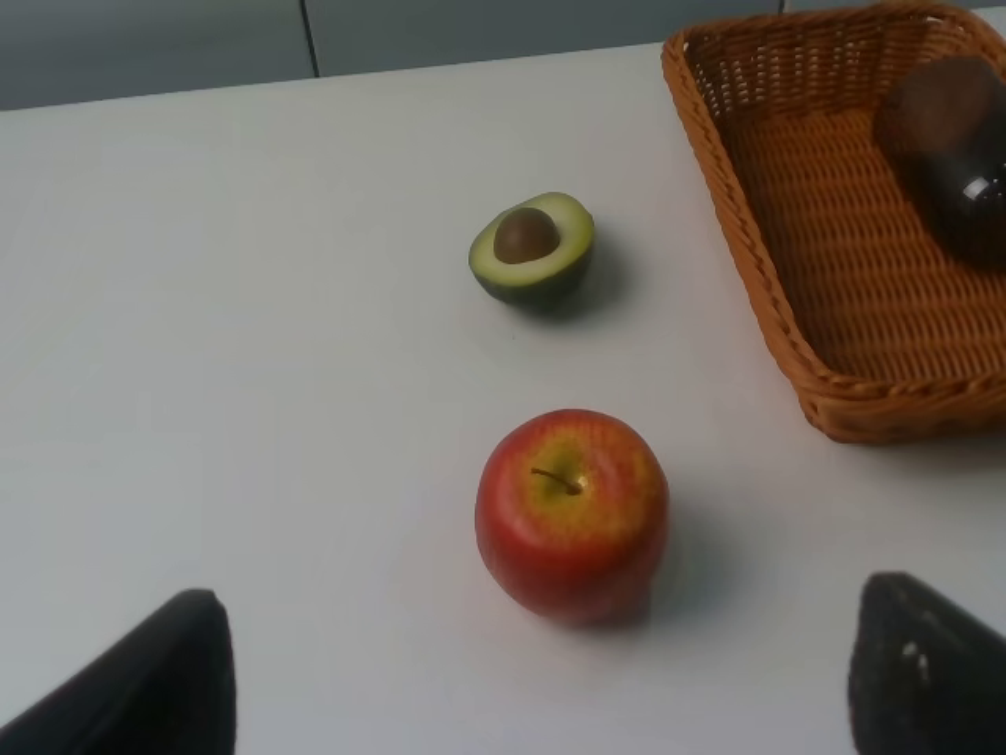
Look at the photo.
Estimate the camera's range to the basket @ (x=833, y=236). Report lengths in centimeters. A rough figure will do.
Looks like 52 centimeters.
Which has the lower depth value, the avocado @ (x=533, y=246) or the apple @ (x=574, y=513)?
The apple is nearer the lens.
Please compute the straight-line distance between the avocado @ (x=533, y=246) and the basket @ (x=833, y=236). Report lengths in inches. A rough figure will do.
The distance is about 7 inches.
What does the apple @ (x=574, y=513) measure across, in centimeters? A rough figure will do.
Close to 7 centimeters.
